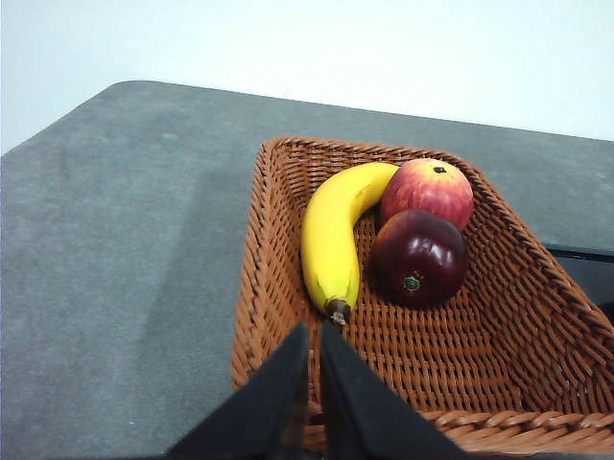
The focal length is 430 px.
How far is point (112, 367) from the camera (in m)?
0.240
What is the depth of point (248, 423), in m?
0.075
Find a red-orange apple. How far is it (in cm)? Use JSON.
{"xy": [430, 189], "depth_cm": 31.7}
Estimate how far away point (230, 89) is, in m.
0.685
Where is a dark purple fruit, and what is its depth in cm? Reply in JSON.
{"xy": [420, 256], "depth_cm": 27.3}
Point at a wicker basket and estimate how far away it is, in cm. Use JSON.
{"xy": [537, 316], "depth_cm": 26.3}
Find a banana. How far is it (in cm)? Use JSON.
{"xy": [337, 235], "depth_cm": 29.1}
